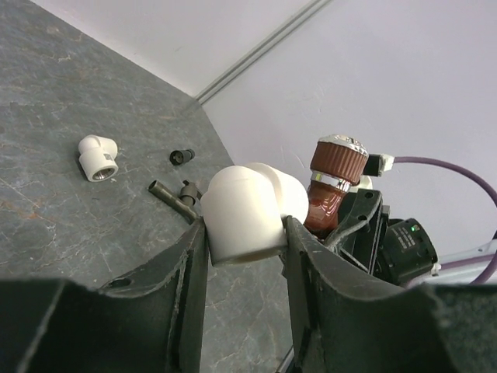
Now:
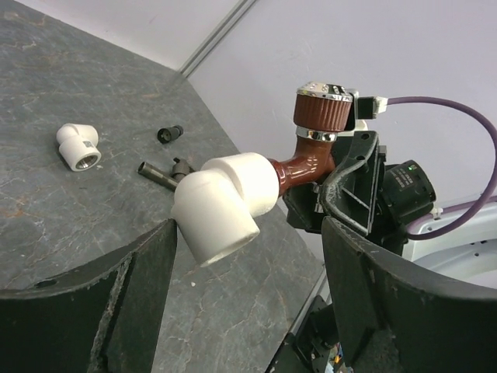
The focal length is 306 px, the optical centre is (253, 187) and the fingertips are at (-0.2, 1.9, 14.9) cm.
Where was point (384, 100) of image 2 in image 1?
[390, 159]
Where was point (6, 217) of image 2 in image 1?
[21, 218]
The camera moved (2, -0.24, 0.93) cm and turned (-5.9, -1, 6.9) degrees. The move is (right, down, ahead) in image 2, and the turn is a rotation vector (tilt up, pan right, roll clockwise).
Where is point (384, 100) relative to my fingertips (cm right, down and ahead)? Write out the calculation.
Match in image 1: (390, 159)
Lens distortion: small
Without the rotation = (390, 159) rotated by (5.9, 1, -6.9) degrees = (393, 109)
Parallax in x = 393 - 384 = 9 px, too small to triangulate
Depth ≈ 32.9 cm
Right of the camera = (x - centre x) × depth / focal length = (384 - 253) × 32.9 / 306 = 14.1 cm
Down from the camera = (y - centre y) × depth / focal length = (100 - 187) × 32.9 / 306 = -9.4 cm
From the fingertips = (right, down, depth) - fingertips = (14.1, -9.4, 32.9) - (-0.2, 1.9, 14.9) = (14.3, -11.3, 18.0) cm
Is that point where the fingertips would close? no
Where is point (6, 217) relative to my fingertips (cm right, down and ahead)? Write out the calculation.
Match in image 1: (21, 218)
Lens distortion: small
Without the rotation = (21, 218) rotated by (5.9, 1, -6.9) degrees = (35, 213)
Parallax in x = 35 - 6 = 29 px
Pixels from centre = 35 - 253 = -218 px
Depth = (focal length × move right - pixels from centre × move ahead) / parallax = (306 × 2 - (-218) × 0.93) / 29 = (612 - (-202.74)) / 29 = 814.74 / 29 = 28.1 cm
Right of the camera ≈ -23.0 cm
Down from the camera ≈ 2.8 cm
From the fingertips = (right, down, depth) - fingertips = (-23.0, 2.8, 28.1) - (-0.2, 1.9, 14.9) = (-22.8, 0.9, 13.2) cm
Is that point where the fingertips would close? no
